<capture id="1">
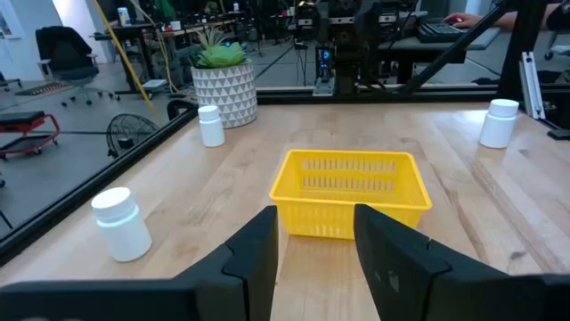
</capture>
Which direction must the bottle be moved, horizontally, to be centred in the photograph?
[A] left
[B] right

B

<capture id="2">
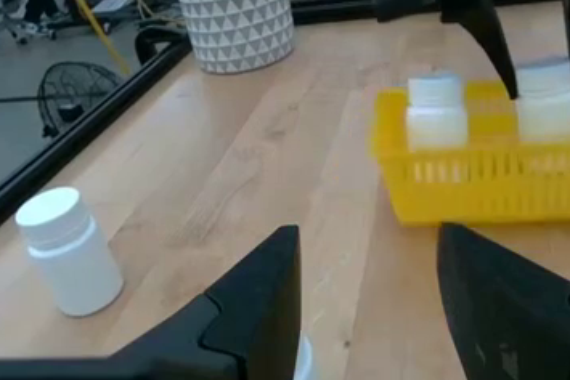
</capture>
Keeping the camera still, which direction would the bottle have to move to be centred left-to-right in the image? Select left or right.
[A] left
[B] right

B

